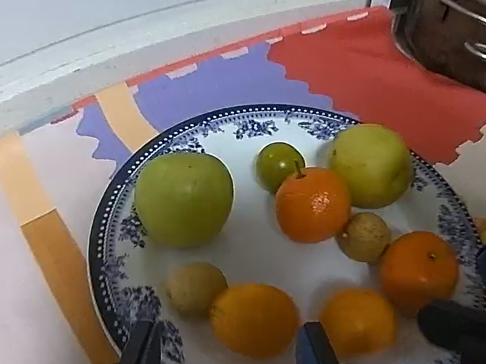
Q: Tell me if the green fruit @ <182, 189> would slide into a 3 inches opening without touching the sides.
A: yes
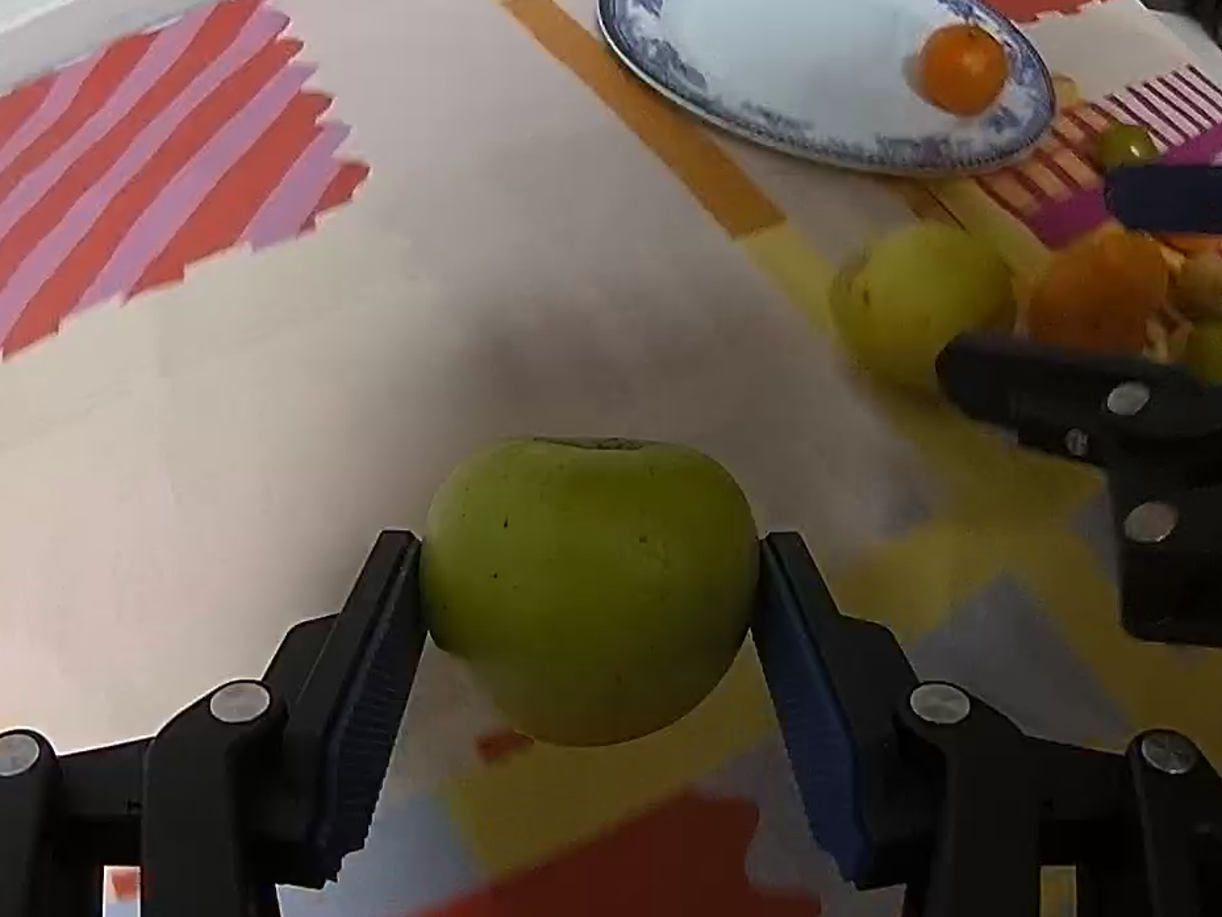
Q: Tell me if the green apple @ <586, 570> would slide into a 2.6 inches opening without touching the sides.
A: yes
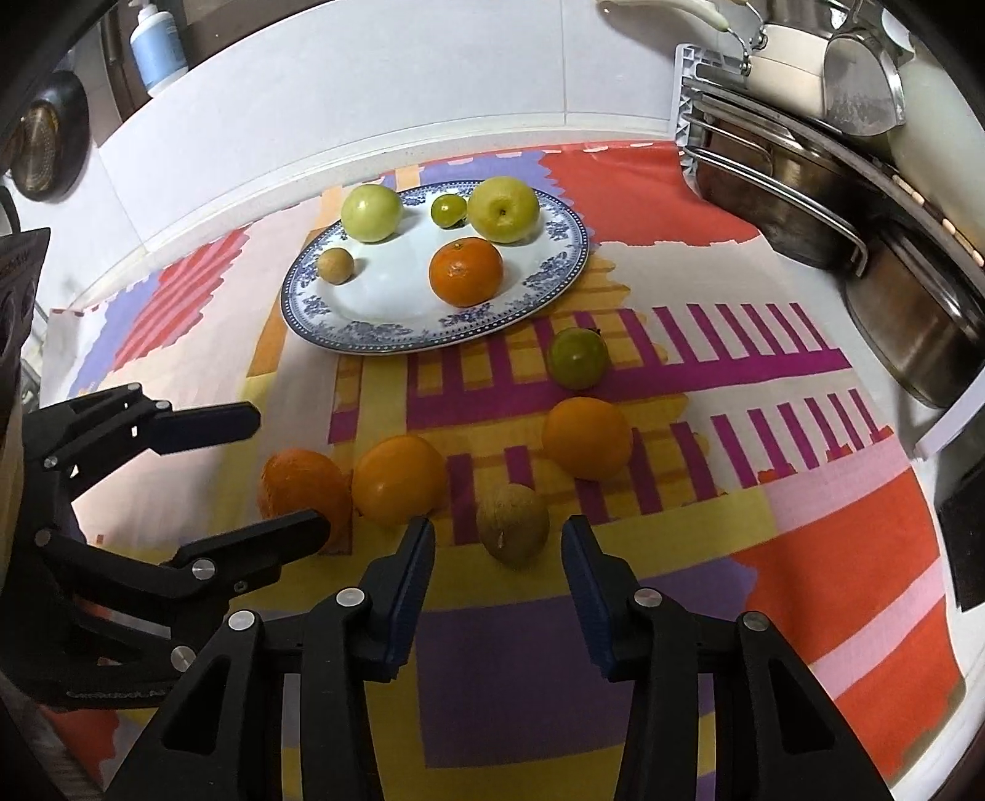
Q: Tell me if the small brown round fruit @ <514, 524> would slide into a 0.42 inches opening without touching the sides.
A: no
